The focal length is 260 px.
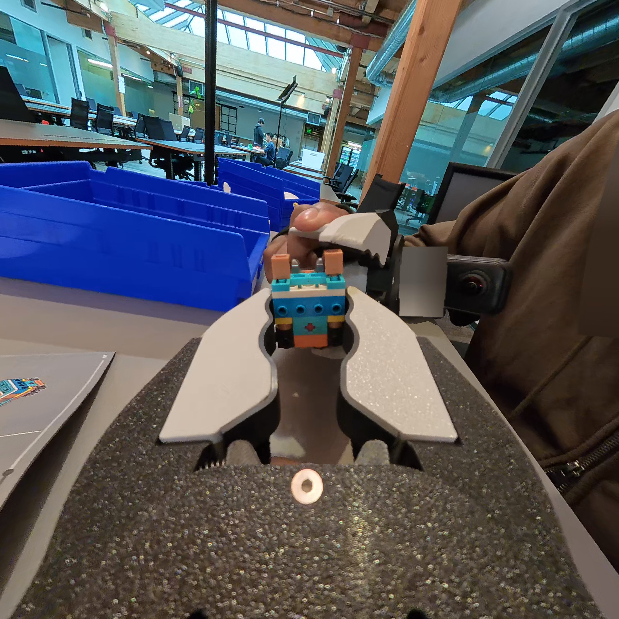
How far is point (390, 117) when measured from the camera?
145.8 centimetres

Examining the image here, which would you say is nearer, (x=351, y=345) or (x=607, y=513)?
(x=351, y=345)

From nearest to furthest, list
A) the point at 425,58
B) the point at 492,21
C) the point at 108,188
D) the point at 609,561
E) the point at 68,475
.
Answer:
the point at 68,475
the point at 609,561
the point at 108,188
the point at 425,58
the point at 492,21

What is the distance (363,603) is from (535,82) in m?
3.511

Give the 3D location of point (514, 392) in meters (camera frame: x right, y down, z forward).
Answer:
(0.219, 0.088, 0.277)

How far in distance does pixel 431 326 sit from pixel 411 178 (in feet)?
17.083

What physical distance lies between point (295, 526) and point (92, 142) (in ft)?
8.910

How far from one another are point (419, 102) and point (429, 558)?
189.1 centimetres

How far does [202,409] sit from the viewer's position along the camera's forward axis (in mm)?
68

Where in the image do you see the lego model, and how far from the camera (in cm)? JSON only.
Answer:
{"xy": [308, 309], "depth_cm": 11.6}

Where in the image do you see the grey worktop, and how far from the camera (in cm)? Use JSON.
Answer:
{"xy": [100, 325], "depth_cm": 25.5}

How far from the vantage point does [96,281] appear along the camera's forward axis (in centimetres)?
28.9

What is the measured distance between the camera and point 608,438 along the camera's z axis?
19.4 cm

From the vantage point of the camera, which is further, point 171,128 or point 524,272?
point 171,128

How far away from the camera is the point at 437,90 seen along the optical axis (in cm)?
438.7

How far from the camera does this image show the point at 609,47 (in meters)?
2.618

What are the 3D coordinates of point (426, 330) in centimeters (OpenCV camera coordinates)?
(17.5, 3.1, 38.7)

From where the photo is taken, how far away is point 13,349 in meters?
0.211

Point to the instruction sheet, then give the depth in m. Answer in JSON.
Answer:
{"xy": [43, 402], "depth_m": 0.167}

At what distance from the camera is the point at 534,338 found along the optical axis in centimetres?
26.9
